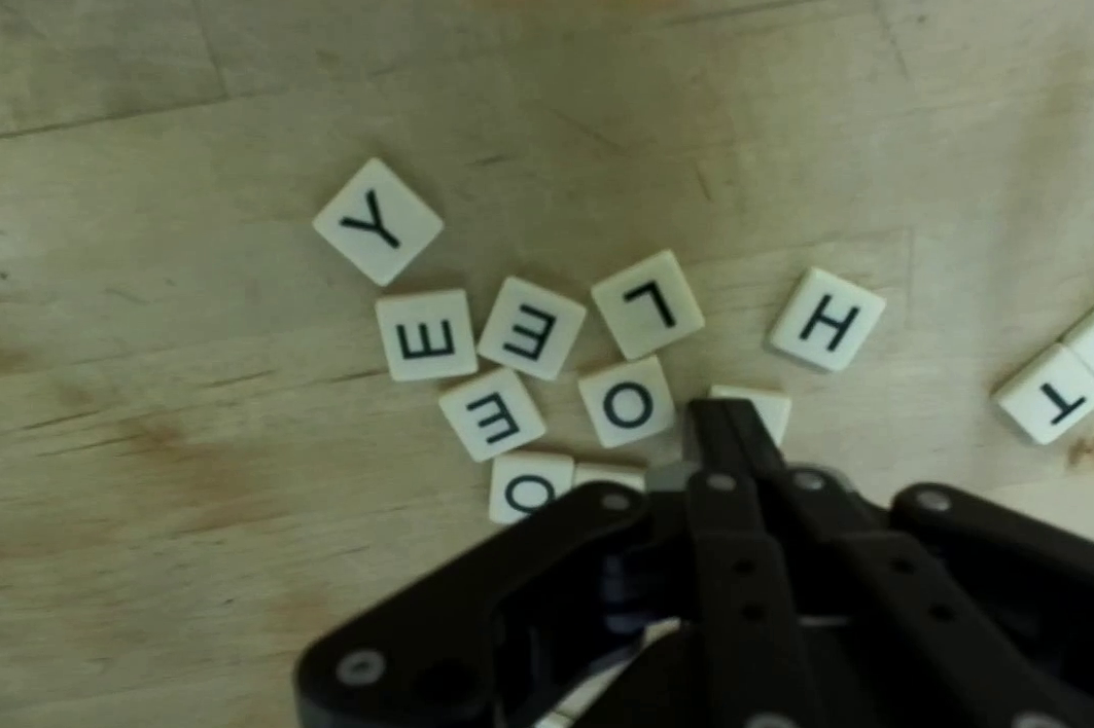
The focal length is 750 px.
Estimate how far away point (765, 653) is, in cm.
7.9
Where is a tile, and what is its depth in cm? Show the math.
Position in the image: (380, 224)
Endpoints: (341, 188), (414, 258)
Apparent size = √((414 − 341)² + (258 − 188)²) = 101 px
Real size ≈ 1.9 cm
Depth = focal length × real size ÷ apparent size = 750 × 1.9 ÷ 101 = 14.1 cm
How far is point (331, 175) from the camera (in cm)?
15.0
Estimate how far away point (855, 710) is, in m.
0.082
